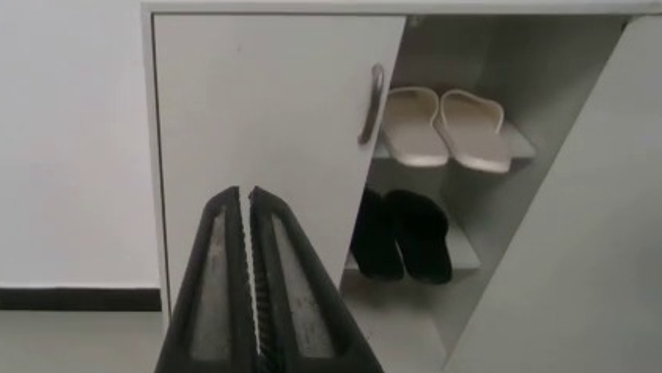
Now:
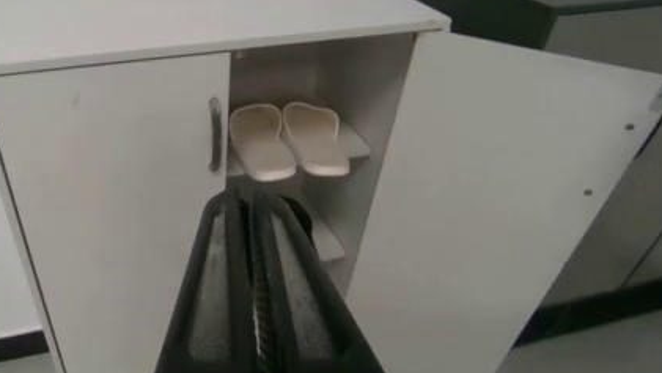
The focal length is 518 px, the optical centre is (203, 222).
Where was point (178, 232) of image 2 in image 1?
[311, 204]
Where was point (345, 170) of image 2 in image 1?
[505, 168]
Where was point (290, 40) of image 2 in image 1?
[477, 9]
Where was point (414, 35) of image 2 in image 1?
[625, 21]
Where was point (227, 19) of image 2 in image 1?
out of view
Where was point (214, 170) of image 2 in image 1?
[363, 143]
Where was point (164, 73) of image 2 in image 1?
[333, 31]
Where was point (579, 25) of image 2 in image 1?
out of view
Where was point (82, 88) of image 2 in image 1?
[249, 37]
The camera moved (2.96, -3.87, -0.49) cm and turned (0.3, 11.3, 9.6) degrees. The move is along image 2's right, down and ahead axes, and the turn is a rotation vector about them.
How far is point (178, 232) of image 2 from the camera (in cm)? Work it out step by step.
In image 1: (311, 204)
Lens distortion: small
Without the rotation = (311, 204) rotated by (-0.3, -11.3, -9.6) degrees = (204, 198)
Parallax in y = 198 − 232 = -34 px
Pixels from centre = 198 − 222 = -24 px
Depth = (focal length × move down − pixels from centre × move ahead) ÷ parallax = (518 × (-3.87) − (-24) × (-0.49)) ÷ (-34) = (-2004.66 − 11.76) ÷ (-34) = -2016.42 ÷ (-34) = 59.3 cm
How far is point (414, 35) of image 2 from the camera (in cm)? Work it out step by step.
In image 1: (625, 21)
Lens distortion: small
Without the rotation = (625, 21) rotated by (-0.3, -11.3, -9.6) degrees = (444, -4)
Parallax in y = -4 − 35 = -39 px
Pixels from centre = -4 − 222 = -226 px
Depth = (focal length × move down − pixels from centre × move ahead) ÷ parallax = (518 × (-3.87) − (-226) × (-0.49)) ÷ (-39) = (-2004.66 − 110.74) ÷ (-39) = -2115.4 ÷ (-39) = 54.2 cm
